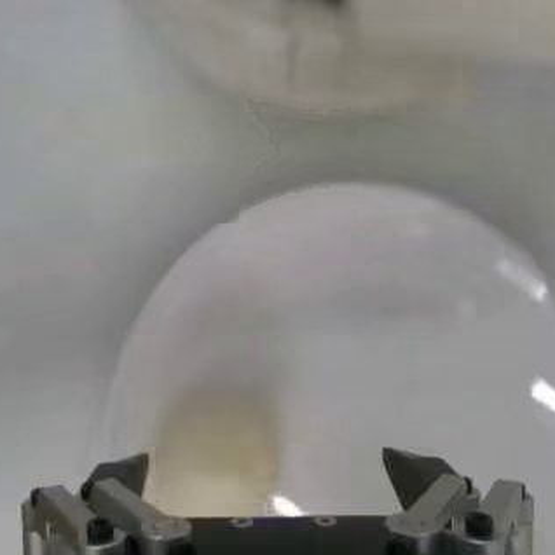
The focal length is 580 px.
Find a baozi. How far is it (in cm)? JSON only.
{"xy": [215, 445], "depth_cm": 36.7}
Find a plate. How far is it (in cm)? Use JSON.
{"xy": [414, 330], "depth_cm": 38.0}
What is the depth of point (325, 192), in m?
0.356
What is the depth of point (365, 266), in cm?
36.9
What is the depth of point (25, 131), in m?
0.355
